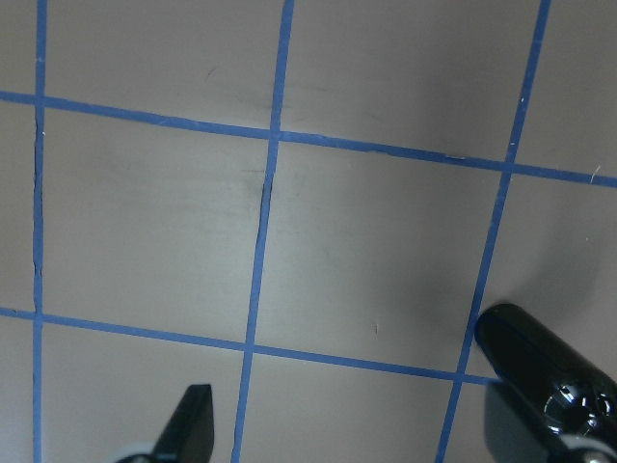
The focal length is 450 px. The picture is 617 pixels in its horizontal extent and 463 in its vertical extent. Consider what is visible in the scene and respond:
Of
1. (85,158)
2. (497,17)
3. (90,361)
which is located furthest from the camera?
(90,361)

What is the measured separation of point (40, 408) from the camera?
0.530 meters

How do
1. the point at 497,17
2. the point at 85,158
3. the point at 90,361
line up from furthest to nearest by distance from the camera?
the point at 90,361 > the point at 85,158 > the point at 497,17

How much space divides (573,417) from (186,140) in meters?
0.416

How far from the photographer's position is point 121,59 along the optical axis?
0.442 m

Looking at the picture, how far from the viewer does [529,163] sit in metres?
0.453

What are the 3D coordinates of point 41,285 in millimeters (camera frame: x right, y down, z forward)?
(-302, 61, 496)

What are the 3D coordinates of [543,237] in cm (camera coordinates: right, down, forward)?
(24.3, 0.7, 46.9)

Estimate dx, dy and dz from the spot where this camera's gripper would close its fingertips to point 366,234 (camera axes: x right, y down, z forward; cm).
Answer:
(4.6, -5.4, 31.3)

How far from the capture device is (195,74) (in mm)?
444

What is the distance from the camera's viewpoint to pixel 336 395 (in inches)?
20.27

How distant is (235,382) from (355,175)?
27.3cm

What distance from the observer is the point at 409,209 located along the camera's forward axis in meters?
0.467

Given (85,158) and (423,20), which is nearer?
(423,20)

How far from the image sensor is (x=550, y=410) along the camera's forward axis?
33.7cm

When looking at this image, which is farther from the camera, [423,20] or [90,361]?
[90,361]

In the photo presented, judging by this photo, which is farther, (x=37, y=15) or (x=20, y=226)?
(x=20, y=226)

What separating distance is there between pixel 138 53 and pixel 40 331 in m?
0.329

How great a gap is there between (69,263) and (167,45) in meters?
0.256

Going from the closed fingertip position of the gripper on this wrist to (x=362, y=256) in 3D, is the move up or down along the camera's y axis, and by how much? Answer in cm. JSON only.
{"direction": "up", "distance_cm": 3.1}

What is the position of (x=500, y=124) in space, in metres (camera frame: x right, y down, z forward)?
(0.188, -0.106, 0.446)

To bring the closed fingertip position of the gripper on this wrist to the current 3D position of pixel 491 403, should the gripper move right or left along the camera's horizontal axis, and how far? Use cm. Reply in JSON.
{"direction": "right", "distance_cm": 4.4}

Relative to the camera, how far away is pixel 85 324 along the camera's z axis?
50.5 cm

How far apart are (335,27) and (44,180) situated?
340mm

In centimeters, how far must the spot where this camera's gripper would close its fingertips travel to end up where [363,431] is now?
40.7

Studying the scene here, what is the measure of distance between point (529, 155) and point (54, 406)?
23.81 inches

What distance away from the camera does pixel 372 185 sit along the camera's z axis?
46.2cm
